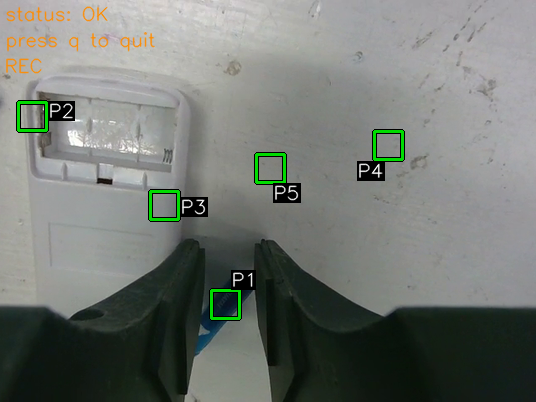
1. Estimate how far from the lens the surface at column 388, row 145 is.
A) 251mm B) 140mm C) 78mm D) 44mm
B) 140mm
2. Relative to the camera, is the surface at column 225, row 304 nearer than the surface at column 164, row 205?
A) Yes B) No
B) No
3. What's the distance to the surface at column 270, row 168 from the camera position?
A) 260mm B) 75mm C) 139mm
C) 139mm
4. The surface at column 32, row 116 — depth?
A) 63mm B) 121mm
B) 121mm
